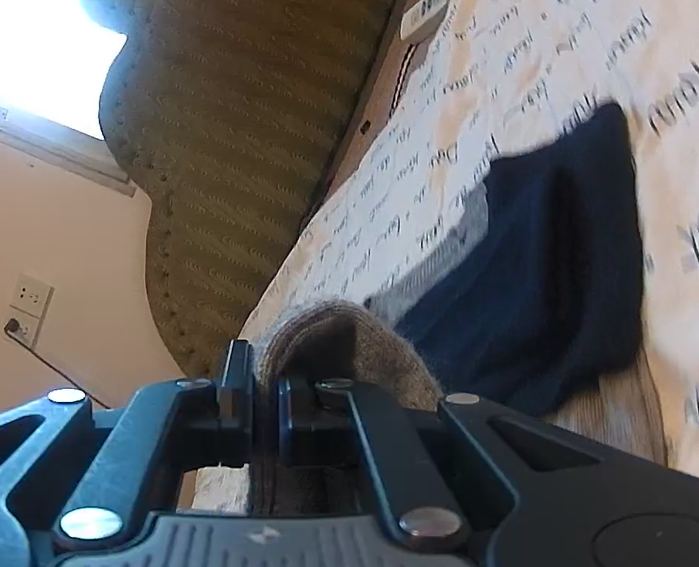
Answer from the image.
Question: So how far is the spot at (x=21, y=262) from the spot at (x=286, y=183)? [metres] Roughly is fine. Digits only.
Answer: 0.7

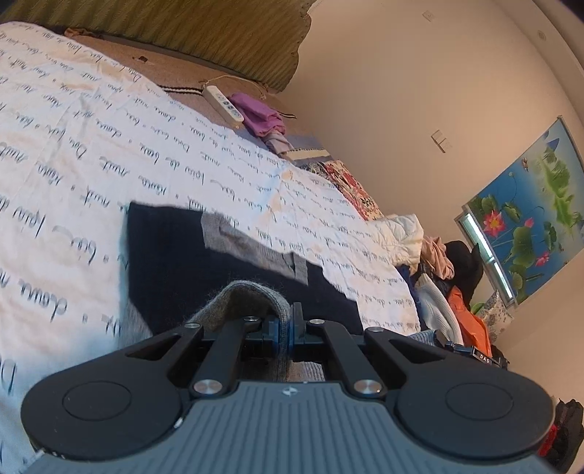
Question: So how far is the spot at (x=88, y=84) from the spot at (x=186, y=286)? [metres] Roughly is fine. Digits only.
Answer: 0.4

